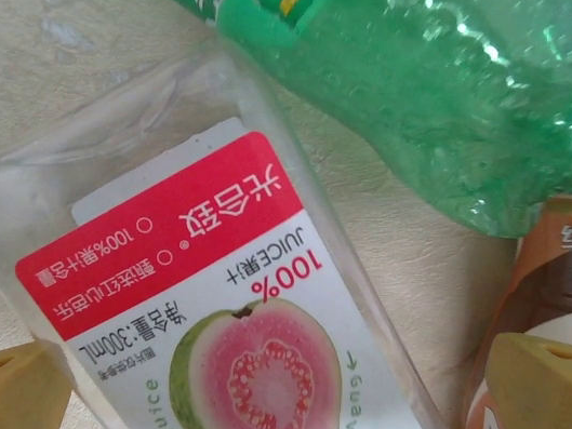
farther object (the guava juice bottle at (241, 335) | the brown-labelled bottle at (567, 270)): brown-labelled bottle
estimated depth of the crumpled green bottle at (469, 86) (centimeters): 7.6
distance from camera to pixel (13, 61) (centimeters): 10.2
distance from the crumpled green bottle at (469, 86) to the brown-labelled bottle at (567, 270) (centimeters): 6.7
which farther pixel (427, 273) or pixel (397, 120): pixel (427, 273)
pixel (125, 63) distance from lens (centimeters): 10.8
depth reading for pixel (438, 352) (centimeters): 14.7
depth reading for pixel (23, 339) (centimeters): 11.6
